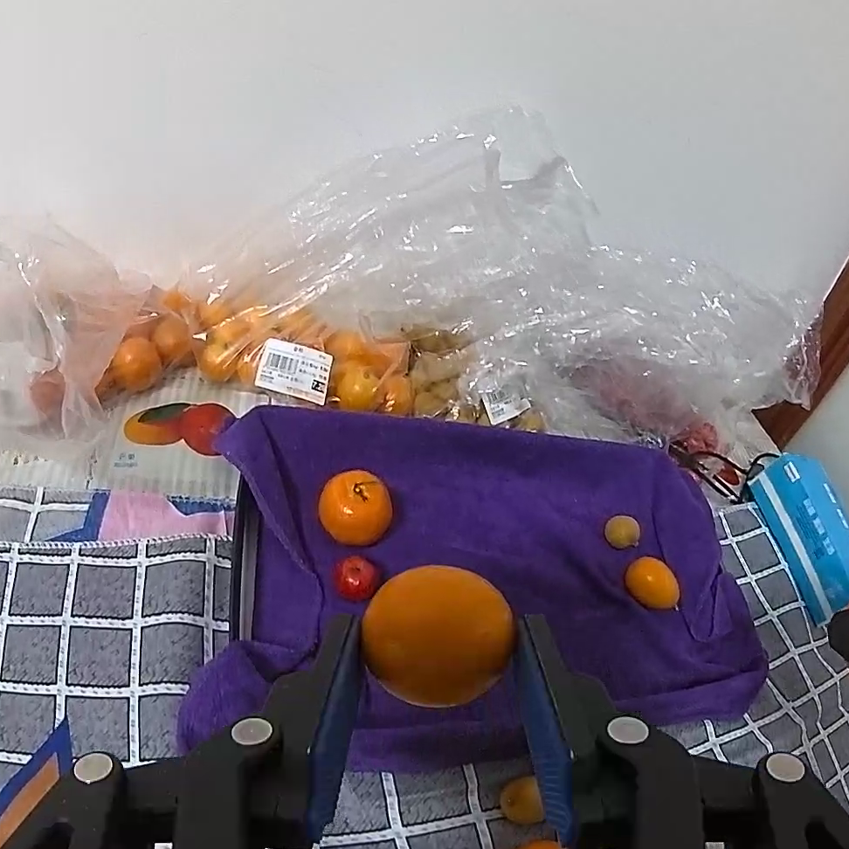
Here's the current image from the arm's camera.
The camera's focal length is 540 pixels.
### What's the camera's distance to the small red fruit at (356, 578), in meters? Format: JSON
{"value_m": 0.284}

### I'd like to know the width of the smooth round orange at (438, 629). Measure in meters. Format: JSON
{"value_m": 0.032}

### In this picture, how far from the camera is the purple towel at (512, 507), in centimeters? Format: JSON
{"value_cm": 37.4}

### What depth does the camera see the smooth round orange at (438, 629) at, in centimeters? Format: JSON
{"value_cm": 10.6}

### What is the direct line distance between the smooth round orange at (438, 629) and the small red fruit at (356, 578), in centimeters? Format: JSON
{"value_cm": 18.4}

